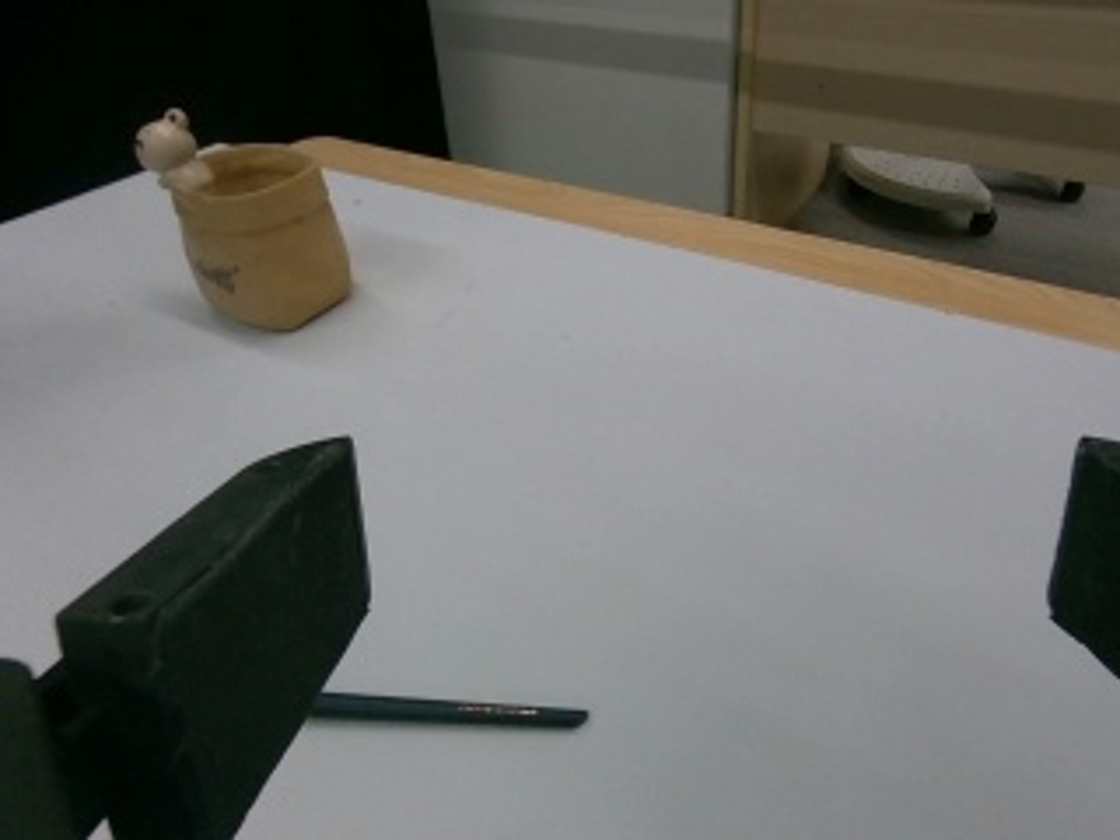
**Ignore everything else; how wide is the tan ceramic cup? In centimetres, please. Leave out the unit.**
7.4

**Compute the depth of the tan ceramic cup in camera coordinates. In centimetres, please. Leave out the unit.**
37.1

